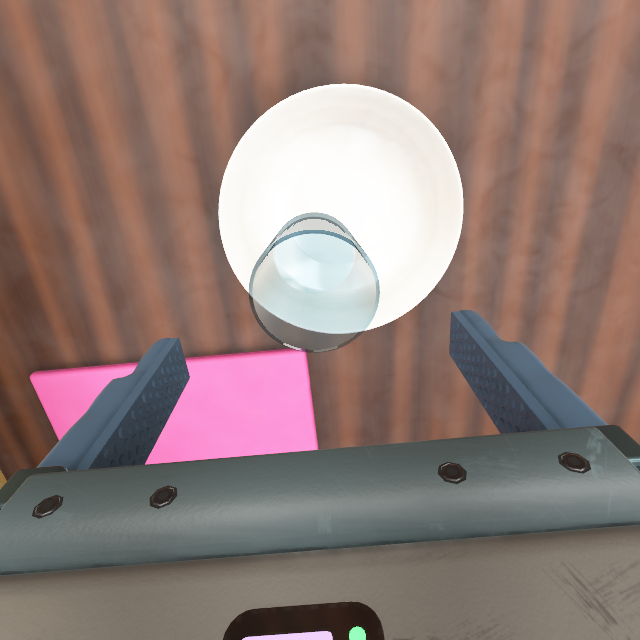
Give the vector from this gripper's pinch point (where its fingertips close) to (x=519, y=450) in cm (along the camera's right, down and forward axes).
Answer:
(3.7, 1.3, -9.3)

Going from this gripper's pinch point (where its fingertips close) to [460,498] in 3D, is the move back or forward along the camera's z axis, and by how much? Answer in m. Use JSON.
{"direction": "back", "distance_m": 0.101}

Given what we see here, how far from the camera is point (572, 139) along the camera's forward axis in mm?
318

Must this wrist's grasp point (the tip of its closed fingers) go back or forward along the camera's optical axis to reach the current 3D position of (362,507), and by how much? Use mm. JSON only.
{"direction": "back", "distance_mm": 101}

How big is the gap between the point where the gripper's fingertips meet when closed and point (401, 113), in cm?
19.3

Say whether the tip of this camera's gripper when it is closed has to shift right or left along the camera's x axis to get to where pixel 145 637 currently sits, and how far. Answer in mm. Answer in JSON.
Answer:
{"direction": "left", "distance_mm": 20}

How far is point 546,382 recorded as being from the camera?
10.8 cm

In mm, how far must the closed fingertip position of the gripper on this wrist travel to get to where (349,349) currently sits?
235

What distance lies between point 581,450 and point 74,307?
414 mm

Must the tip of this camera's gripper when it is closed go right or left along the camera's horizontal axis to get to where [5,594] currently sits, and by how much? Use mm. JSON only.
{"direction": "left", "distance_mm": 42}

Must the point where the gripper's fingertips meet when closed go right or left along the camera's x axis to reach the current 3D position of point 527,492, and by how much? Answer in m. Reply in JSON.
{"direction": "right", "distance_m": 0.035}

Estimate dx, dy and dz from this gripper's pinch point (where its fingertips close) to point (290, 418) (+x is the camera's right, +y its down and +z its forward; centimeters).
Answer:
(-3.0, 9.4, 25.1)

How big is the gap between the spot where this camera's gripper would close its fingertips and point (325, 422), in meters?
0.288

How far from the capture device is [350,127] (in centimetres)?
29.7

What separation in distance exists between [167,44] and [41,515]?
330 millimetres

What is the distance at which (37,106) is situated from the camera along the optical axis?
11.94 inches

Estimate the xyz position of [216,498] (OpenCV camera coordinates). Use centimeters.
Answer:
(-1.8, 3.1, 6.7)

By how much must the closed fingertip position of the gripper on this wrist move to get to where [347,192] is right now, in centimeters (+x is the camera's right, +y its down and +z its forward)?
(2.5, -11.7, 16.3)

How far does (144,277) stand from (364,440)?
0.288 m

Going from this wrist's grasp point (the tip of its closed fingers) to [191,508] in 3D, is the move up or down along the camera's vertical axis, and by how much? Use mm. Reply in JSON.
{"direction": "down", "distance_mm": 21}
